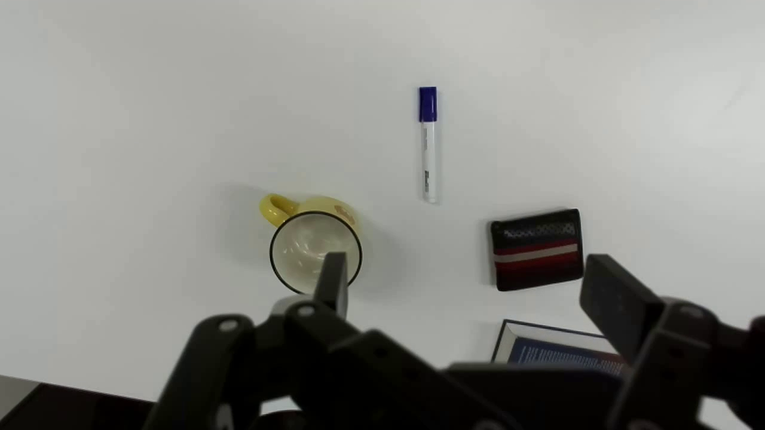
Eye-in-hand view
Q: Trimming a strip off just one side edge, which side, right or left, would you crop to cut out the cup but keep the wallet?
1: left 2: right
A: 1
Q: In a mirror-image copy of this photo, is the cup to the left or right of the wallet?
1: left 2: right
A: 2
Q: Is the left half of the image free of the thick dark blue book?
1: no 2: yes
A: 2
